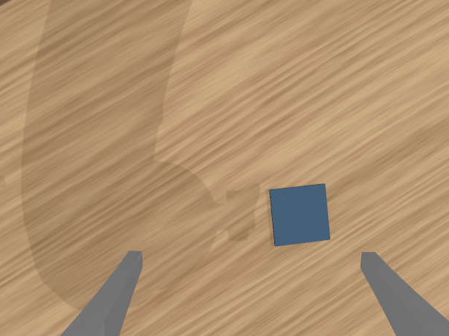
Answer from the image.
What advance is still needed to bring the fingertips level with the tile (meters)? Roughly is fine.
0.17m from the fingertips.
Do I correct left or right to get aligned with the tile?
Right, as far as I can tell.
